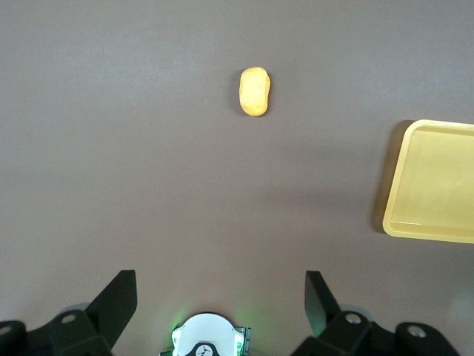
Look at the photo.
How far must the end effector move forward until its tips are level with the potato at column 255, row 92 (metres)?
About 0.392 metres, forward only.
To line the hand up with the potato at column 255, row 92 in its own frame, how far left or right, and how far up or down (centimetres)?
Move the gripper 3.9 centimetres right and 19.5 centimetres up.
